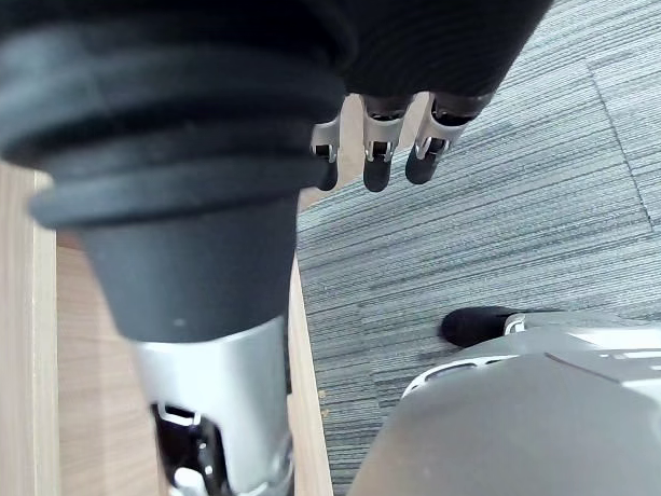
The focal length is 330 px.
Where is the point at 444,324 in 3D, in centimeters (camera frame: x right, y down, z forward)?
(20.3, 13.6, 58.3)

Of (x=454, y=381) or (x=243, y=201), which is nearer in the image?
(x=243, y=201)

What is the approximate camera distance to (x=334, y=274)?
2.274 feet

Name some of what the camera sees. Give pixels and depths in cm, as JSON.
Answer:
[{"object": "grey carpet", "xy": [529, 207], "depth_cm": 57.2}]

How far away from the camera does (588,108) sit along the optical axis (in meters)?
0.568

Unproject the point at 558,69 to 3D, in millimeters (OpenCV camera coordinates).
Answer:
(407, -319, 600)

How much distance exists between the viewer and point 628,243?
510mm

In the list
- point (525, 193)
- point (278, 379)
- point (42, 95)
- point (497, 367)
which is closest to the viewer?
point (42, 95)

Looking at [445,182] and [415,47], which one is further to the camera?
[445,182]

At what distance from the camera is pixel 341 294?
0.678m

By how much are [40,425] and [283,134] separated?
11.82 inches

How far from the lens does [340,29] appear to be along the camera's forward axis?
0.195ft

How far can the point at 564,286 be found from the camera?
529mm

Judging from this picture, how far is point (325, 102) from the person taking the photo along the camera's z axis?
6.2cm

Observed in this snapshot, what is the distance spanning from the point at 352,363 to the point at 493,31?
63.5cm

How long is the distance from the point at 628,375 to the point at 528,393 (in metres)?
0.028

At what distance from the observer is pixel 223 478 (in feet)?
0.195

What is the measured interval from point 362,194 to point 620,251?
1.459 feet
